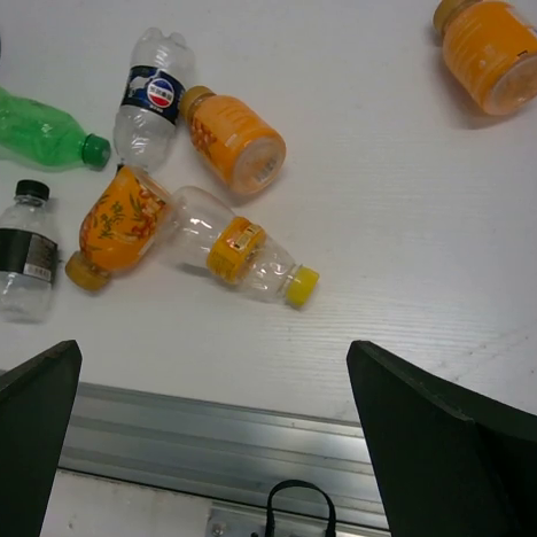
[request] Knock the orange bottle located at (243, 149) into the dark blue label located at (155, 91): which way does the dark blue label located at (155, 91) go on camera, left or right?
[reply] left
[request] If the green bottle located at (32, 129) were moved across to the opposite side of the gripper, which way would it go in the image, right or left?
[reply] right
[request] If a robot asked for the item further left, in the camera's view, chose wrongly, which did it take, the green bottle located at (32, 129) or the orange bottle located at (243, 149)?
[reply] the orange bottle
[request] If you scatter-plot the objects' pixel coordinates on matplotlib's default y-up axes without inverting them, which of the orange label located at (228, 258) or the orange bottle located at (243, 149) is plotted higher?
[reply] the orange label
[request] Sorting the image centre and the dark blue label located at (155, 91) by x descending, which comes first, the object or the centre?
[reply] the centre
